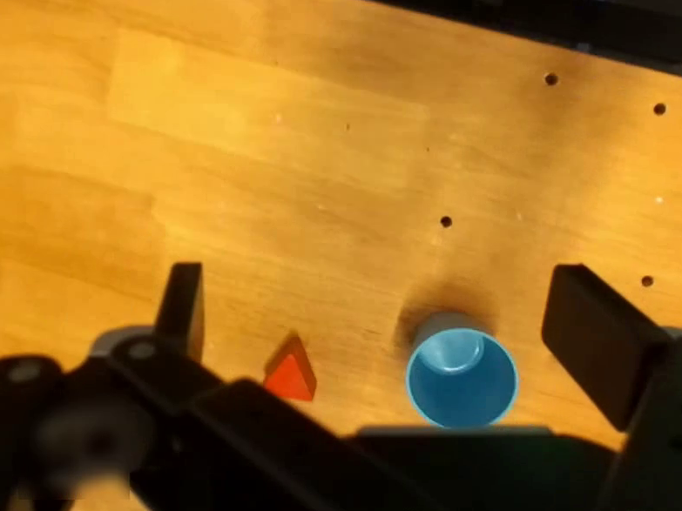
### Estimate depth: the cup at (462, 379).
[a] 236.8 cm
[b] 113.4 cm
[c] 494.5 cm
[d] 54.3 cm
d

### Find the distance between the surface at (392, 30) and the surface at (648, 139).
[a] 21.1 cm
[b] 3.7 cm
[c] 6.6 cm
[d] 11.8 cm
a

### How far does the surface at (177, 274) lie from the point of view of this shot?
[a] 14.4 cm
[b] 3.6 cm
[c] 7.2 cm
a

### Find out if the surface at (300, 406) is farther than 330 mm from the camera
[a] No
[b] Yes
b

